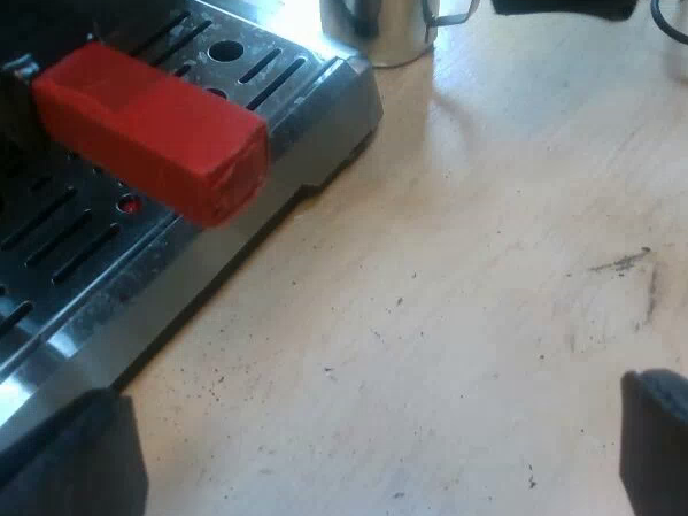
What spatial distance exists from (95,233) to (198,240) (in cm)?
4.3

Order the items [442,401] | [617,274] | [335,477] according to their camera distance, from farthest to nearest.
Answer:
[617,274] → [442,401] → [335,477]

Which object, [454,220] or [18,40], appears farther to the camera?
[454,220]

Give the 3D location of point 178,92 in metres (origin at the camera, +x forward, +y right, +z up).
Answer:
(0.145, -0.034, 0.034)

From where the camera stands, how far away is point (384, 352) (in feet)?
1.090

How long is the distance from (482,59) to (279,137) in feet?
0.643

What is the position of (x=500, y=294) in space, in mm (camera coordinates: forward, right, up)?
(353, 79, -19)

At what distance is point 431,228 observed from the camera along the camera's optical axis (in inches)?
14.99

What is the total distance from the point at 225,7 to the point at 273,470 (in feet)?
0.879

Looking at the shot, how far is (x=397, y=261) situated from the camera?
0.366m

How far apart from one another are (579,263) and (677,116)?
0.144 meters

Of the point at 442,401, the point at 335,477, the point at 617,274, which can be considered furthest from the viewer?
the point at 617,274

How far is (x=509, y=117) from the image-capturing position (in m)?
0.437

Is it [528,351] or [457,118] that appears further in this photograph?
[457,118]

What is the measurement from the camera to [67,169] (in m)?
0.327

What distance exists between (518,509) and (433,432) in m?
0.047

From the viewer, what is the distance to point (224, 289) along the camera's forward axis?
356 millimetres

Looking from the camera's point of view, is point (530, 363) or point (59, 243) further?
point (530, 363)

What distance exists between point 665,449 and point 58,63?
135mm

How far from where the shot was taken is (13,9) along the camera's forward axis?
0.155m

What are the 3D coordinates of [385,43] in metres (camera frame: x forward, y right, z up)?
(0.452, 0.027, 0.138)

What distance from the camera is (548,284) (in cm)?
35.7

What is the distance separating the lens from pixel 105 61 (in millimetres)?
150
